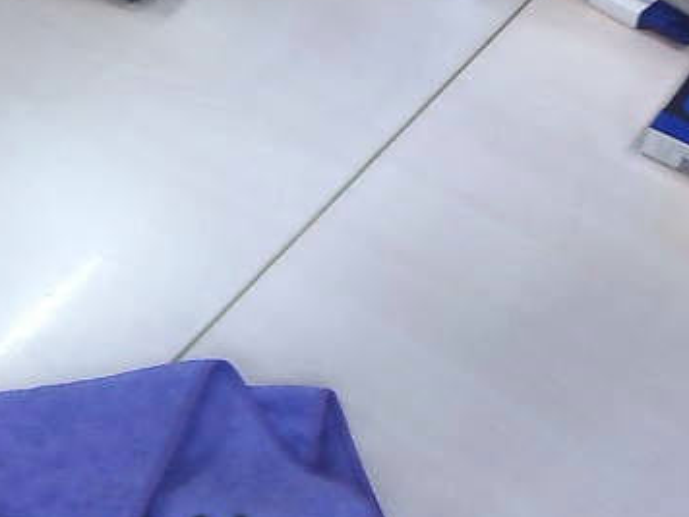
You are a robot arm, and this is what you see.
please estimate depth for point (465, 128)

56 cm.

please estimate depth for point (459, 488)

42 cm.

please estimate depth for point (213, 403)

42 cm.

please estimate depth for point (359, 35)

61 cm.

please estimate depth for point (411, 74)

59 cm.

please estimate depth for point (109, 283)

49 cm.

